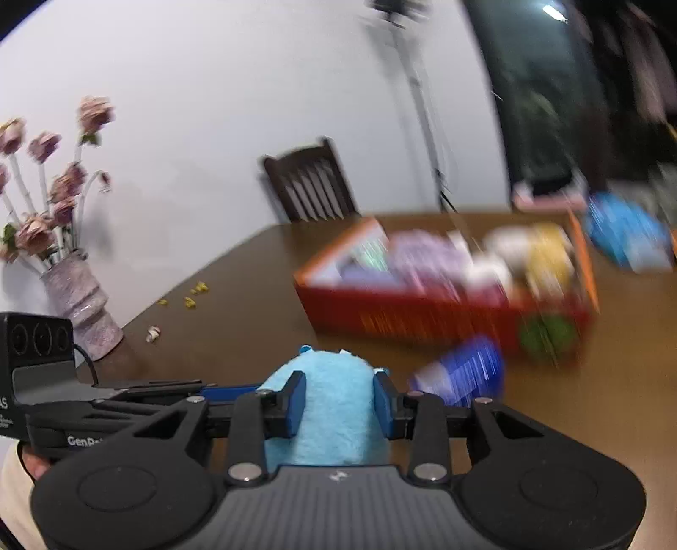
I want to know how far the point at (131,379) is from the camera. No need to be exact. around 18 inches
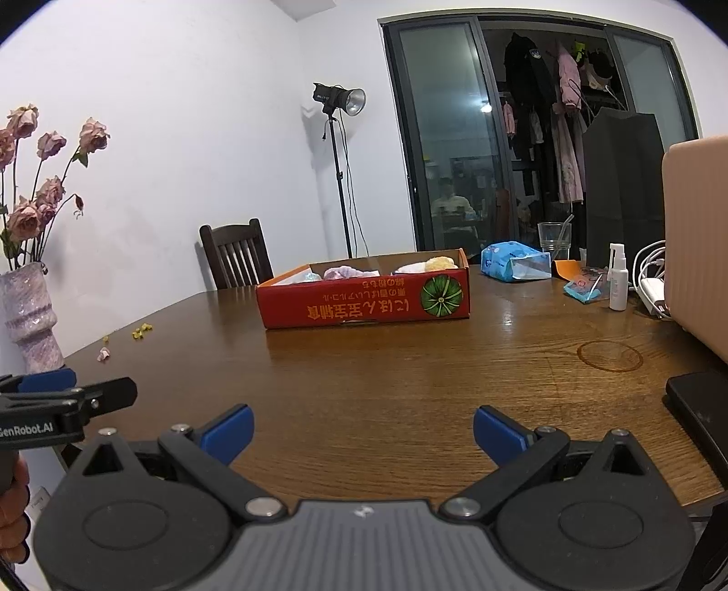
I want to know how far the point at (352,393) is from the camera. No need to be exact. around 12 inches
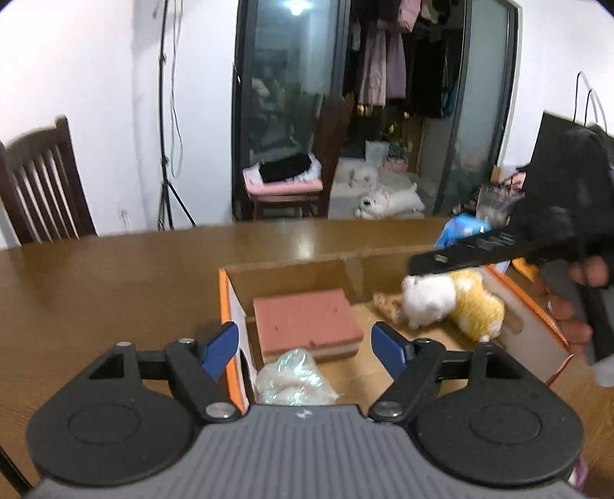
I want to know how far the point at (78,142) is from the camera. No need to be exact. around 29 inches
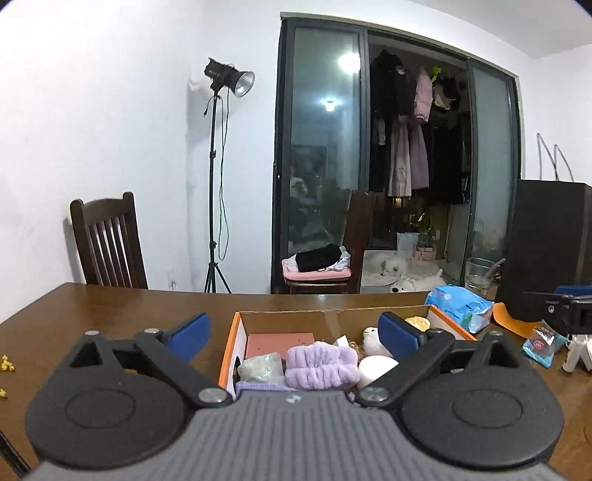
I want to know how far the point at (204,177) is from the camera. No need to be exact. around 68 inches
